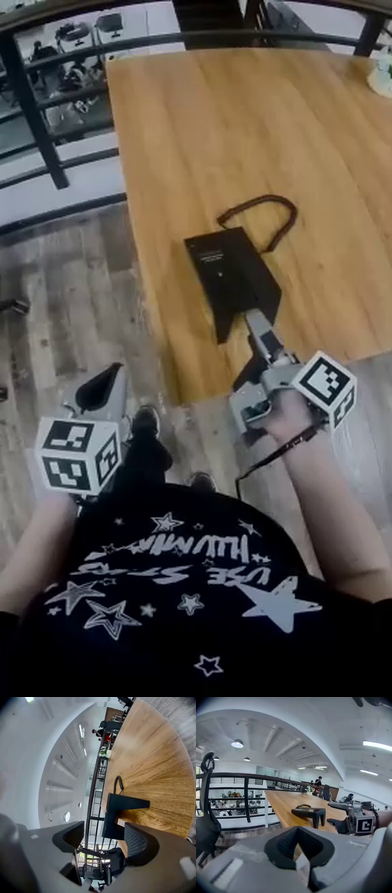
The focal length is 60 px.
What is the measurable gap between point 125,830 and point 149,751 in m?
0.235

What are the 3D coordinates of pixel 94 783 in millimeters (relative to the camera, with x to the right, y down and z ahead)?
(-81, -237, 1128)

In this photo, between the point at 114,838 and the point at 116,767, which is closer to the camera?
the point at 114,838

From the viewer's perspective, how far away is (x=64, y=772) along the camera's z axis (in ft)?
13.256

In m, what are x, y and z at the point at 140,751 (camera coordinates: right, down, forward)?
(0.165, -0.175, 0.161)

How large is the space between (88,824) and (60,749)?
4172 millimetres

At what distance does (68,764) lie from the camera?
4.224 metres

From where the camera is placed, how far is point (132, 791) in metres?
0.208

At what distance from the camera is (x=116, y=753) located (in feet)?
1.713

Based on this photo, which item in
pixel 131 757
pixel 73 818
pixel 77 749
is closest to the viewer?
pixel 131 757

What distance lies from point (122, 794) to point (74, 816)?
655.7 cm

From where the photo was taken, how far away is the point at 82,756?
5.301 m

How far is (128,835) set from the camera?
0.223 ft

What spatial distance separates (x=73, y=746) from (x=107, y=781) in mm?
5019

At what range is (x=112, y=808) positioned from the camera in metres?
0.145

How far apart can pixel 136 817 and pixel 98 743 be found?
5.944 m

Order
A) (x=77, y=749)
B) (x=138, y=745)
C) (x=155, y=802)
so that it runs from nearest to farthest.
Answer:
(x=155, y=802) → (x=138, y=745) → (x=77, y=749)

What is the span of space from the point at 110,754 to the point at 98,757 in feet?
1.106

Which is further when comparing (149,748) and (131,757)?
(131,757)

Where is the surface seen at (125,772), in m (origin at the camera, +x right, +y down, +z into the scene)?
(0.151, -0.128, 0.289)

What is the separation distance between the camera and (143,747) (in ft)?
0.472

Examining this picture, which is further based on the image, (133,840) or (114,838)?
(114,838)

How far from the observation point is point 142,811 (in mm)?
138
